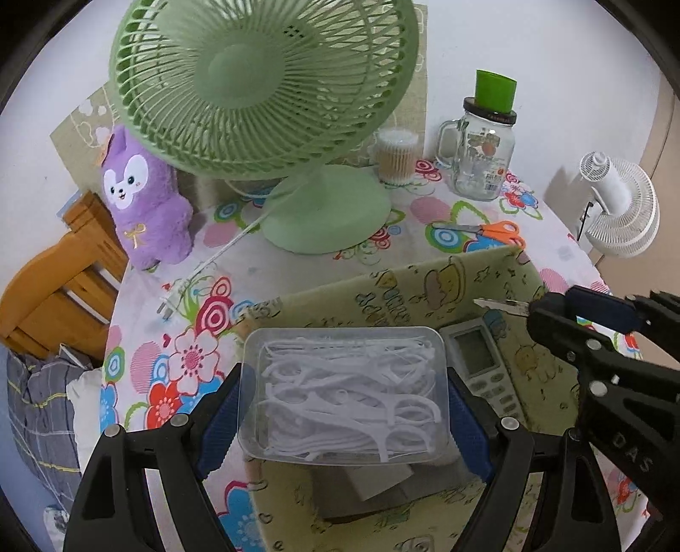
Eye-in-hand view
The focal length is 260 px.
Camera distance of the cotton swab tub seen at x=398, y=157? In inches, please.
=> 12.5
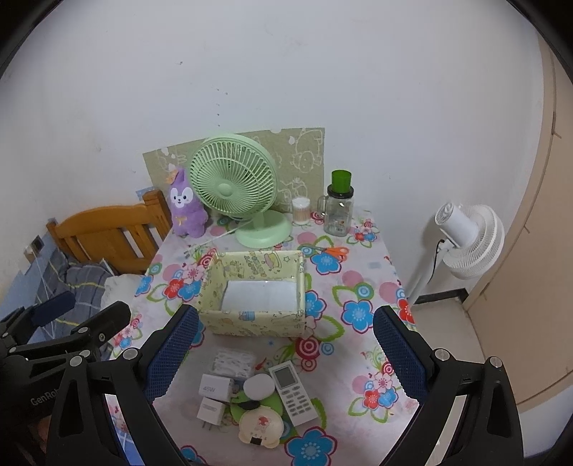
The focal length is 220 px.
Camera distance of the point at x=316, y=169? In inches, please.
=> 25.8
